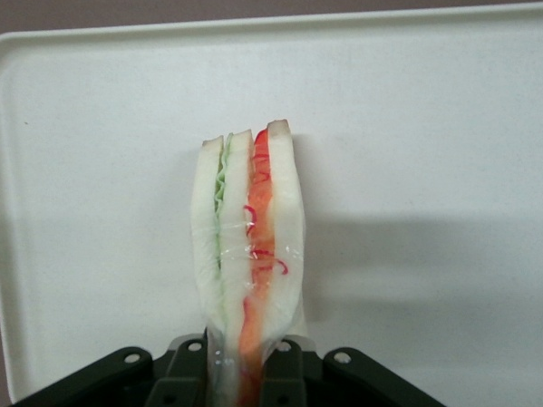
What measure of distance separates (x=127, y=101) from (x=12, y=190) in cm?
10.1

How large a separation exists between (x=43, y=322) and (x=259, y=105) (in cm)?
21.1

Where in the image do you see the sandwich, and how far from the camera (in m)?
[249,229], 0.147 m

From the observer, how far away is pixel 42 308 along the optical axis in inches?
9.60

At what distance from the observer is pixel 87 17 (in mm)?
219

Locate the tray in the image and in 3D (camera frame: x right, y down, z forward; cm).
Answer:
[438,166], at (9.9, -2.2, 20.6)

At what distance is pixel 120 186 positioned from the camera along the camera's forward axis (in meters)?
0.23

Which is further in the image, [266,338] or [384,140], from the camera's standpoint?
[384,140]

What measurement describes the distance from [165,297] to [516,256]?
22.2 centimetres

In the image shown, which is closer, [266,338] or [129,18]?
[266,338]

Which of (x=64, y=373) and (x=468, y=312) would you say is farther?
(x=64, y=373)

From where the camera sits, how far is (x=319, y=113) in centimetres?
21.0

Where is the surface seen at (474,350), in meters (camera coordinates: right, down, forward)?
(0.128, 0.092, 0.217)

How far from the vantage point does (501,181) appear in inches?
8.03

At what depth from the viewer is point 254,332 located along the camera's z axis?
0.401 ft

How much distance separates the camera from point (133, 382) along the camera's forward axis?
0.10 meters

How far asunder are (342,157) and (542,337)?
166 millimetres

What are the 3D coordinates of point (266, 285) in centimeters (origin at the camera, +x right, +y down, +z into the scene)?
(-0.2, 3.1, 13.4)

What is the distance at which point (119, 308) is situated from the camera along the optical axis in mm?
238
